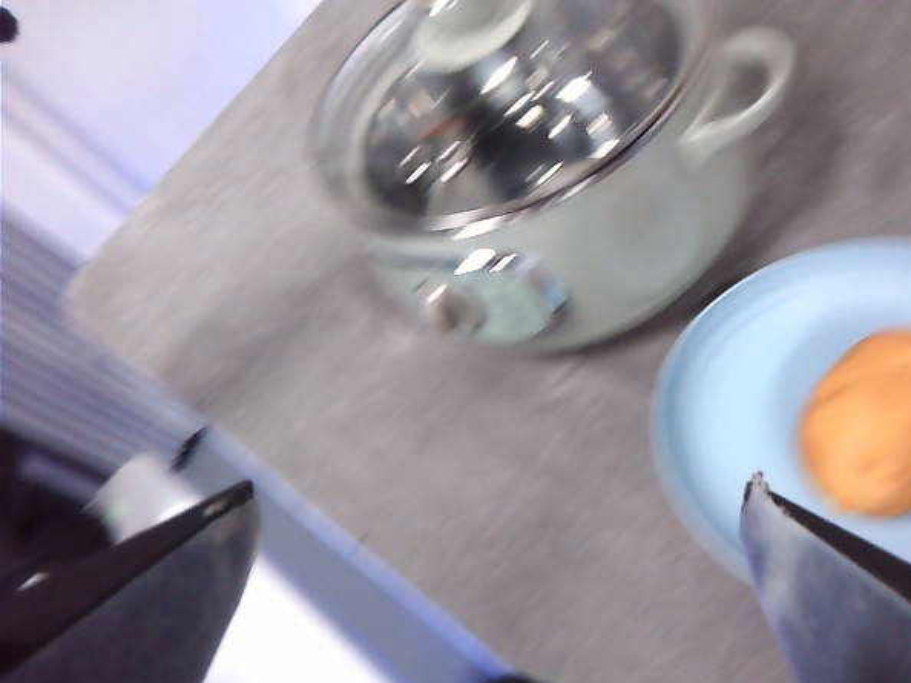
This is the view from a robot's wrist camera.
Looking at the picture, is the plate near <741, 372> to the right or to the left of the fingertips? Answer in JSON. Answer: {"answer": "right"}
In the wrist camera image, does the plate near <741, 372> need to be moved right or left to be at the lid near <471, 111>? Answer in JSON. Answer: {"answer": "left"}
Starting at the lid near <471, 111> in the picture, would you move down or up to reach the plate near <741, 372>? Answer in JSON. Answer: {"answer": "down"}
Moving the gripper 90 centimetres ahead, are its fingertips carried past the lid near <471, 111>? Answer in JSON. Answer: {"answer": true}
